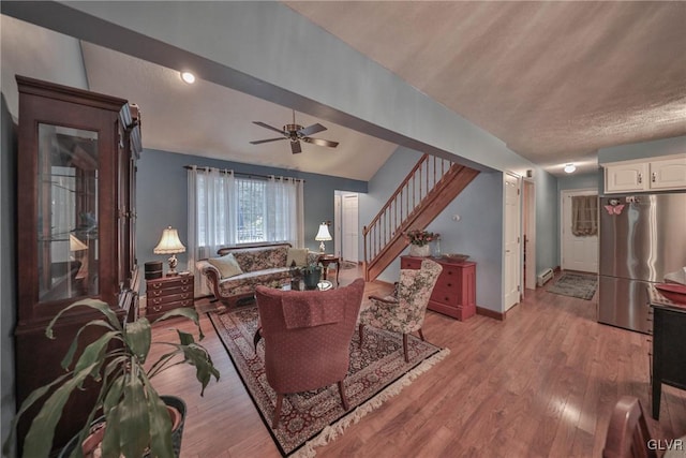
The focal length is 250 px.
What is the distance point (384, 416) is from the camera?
1.75 metres

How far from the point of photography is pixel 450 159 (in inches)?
107

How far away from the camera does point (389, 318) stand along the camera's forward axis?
2.49 metres

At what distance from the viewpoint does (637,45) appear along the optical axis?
153cm

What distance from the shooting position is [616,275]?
3.15 metres

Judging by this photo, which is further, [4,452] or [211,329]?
[211,329]

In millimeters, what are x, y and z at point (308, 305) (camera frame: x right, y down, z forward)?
(-210, 458, 1489)

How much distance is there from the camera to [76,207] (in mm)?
1319

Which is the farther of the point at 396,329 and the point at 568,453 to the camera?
the point at 396,329

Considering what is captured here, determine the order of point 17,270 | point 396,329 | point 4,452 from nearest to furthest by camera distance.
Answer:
1. point 4,452
2. point 17,270
3. point 396,329

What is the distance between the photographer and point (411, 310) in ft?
7.94

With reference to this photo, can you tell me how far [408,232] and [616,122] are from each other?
2.63m

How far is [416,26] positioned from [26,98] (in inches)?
75.6

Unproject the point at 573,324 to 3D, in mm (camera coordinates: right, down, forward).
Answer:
(3032, 1252, 3248)

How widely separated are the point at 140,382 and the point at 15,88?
56.8 inches

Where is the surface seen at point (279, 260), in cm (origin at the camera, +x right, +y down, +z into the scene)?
(-123, 60, 477)

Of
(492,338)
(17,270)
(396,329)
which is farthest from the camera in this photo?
(492,338)

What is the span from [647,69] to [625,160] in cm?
234

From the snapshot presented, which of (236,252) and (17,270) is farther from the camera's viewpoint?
(236,252)

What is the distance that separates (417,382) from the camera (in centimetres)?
211

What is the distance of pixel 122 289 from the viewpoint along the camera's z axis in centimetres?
158

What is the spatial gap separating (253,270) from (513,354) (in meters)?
3.86

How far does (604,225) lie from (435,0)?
12.3 feet
